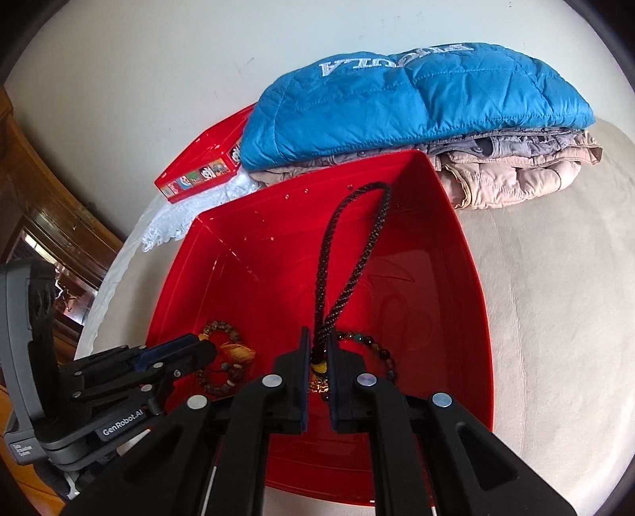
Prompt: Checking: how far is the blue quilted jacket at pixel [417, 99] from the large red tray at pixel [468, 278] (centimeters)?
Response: 19

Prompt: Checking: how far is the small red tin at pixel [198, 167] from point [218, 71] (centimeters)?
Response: 29

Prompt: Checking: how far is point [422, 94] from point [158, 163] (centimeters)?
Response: 86

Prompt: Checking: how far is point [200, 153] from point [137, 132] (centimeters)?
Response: 34

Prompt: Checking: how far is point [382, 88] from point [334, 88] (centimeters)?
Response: 6

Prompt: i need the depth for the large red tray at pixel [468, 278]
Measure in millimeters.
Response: 109

